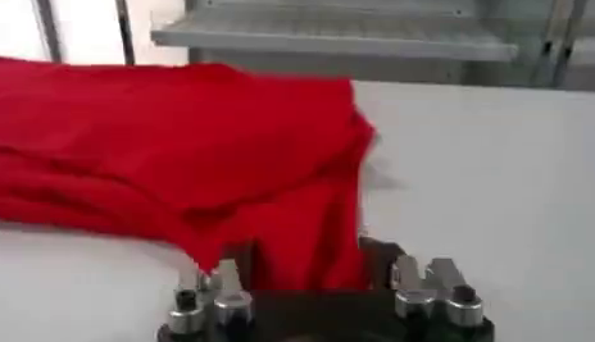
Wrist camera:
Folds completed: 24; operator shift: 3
What's the camera's distance to the shirt at pixel (116,138)? 366 mm
Measure how far the surface at (382,17) and the shirt at pixel (116,138) are from each other. 1060 mm
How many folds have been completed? 24 folds have been completed.
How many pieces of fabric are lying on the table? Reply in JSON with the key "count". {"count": 1}
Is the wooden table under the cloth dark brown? No, the tabletop is white.
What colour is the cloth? Bright red.
